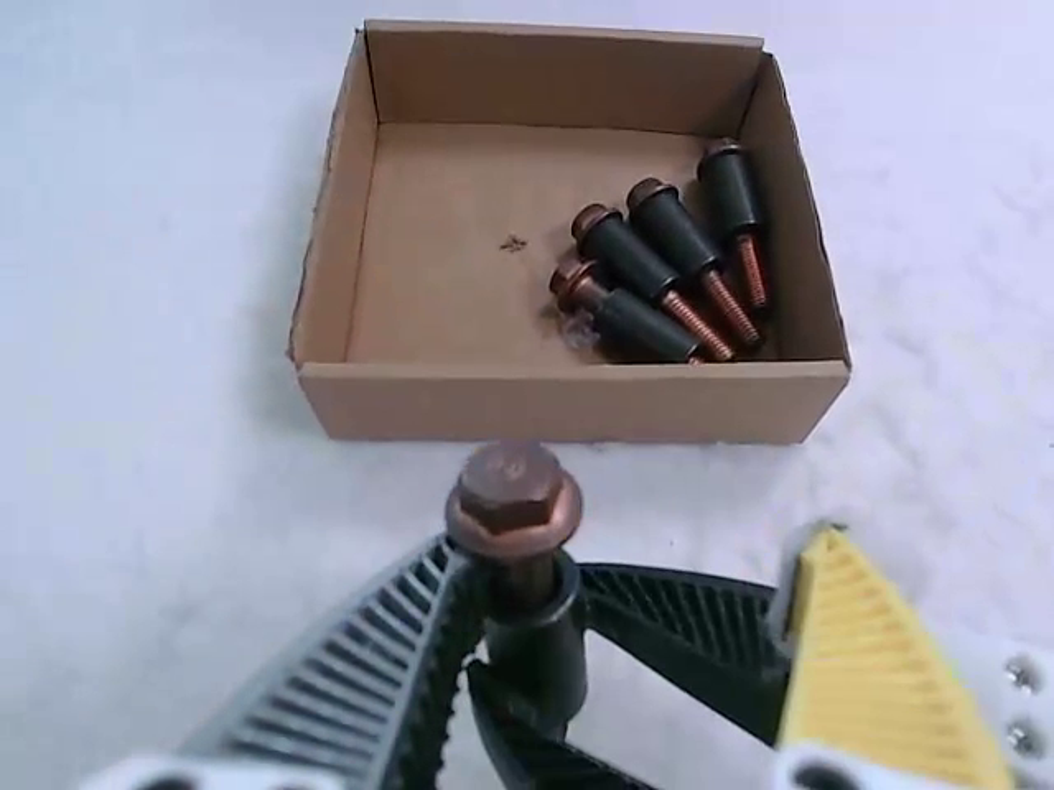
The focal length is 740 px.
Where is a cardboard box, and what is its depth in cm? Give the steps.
Position in the image: (568, 402)
Endpoints: (311, 229), (820, 234)
Apparent span = sqrt((820 - 311)^2 + (234 - 229)^2) = 509 px
True span: about 16.2 cm
Depth = focal length * true span / apparent span = 740 * 16.2 / 509 = 23.6 cm
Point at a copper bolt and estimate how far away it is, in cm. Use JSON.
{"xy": [513, 497], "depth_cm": 11.3}
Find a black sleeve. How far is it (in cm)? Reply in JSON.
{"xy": [544, 650], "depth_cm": 12.6}
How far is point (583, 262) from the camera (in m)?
0.26
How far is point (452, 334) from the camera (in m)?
0.25
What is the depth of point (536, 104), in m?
0.30
